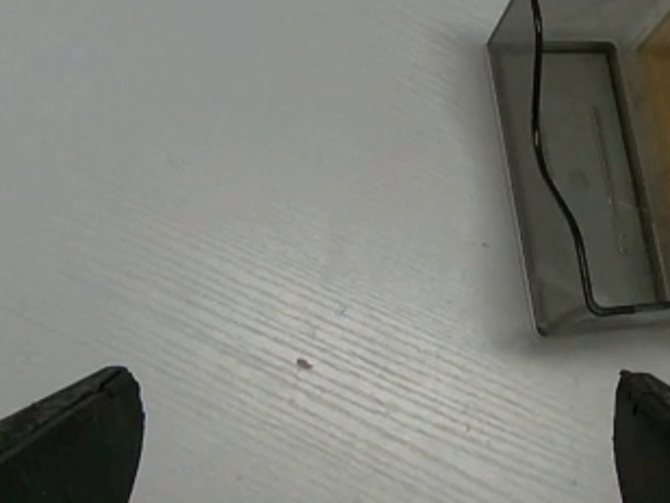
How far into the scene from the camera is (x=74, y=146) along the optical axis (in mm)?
378

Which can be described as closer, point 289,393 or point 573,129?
point 289,393

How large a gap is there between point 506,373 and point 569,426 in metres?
0.037

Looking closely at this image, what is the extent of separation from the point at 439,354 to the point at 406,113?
0.116m

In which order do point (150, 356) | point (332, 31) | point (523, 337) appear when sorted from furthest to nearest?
1. point (332, 31)
2. point (523, 337)
3. point (150, 356)

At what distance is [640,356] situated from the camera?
1.279 feet

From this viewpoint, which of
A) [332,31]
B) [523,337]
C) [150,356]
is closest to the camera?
[150,356]

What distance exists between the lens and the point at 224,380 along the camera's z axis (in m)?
0.358

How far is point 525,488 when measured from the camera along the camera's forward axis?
0.363 metres

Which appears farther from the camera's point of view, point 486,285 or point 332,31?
point 332,31

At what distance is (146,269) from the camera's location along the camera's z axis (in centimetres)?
36.7

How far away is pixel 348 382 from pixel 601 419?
118 millimetres

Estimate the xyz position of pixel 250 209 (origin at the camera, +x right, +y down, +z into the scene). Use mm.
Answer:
(-37, -18, 382)

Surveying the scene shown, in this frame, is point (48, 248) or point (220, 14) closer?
point (48, 248)

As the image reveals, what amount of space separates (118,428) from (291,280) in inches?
9.27

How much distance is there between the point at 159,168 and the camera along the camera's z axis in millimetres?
381

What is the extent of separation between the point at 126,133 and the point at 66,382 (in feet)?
0.365

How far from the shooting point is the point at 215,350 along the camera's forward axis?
361mm

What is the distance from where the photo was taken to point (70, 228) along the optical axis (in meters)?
0.367

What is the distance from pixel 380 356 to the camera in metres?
0.371

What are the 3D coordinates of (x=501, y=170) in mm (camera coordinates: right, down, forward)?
(81, -39, 407)

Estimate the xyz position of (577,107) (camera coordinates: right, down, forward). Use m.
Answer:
(0.122, -0.072, 0.423)

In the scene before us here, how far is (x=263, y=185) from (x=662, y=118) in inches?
7.65
